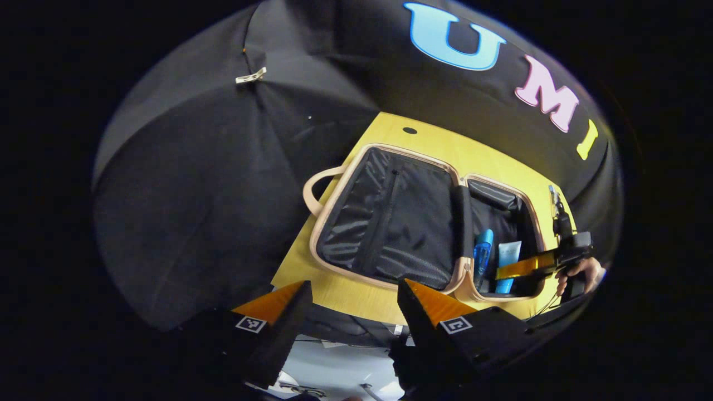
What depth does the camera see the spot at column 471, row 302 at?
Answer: 224 mm
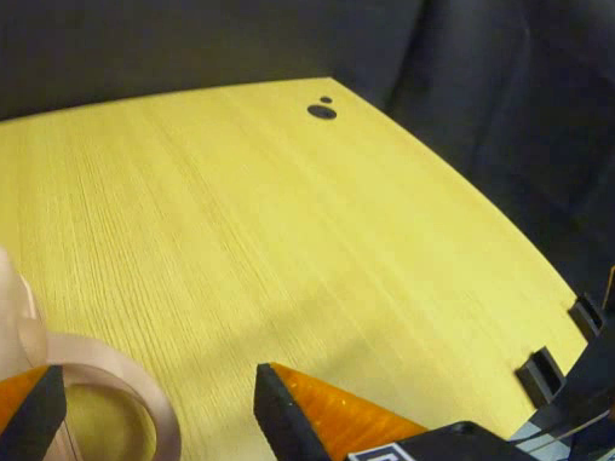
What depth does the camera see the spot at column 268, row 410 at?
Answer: 130 mm
